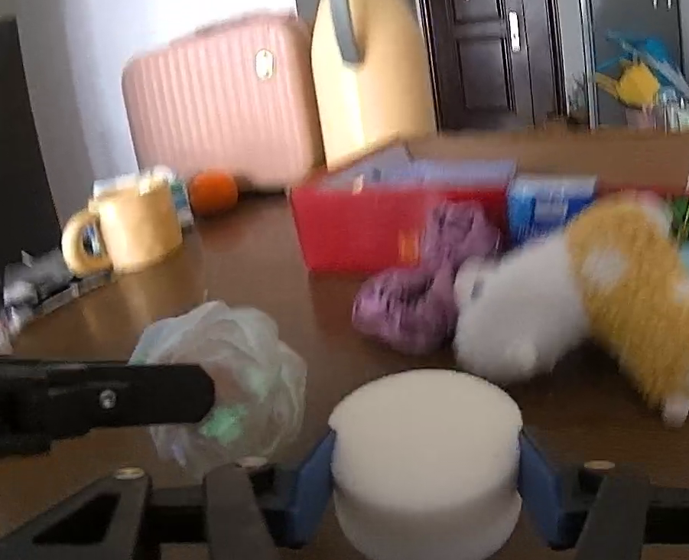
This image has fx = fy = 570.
Depth to the point at (313, 70), please. Report lengths in inches. Number only.
26.0
what depth is the point at (543, 96) at
Report lengths in inches. Number only.
174.8
How far off is the point at (91, 127) from the point at (313, 70) in inches? Number only.
140.3
Estimate how far from the lens the point at (91, 127) is. Report lengths in inches. Number only.
143.5
Distance of the point at (54, 37) from the lens in inches? Number only.
136.2
Estimate how far from the lens the point at (197, 232) is. Report lengths in inches. Number only.
26.5
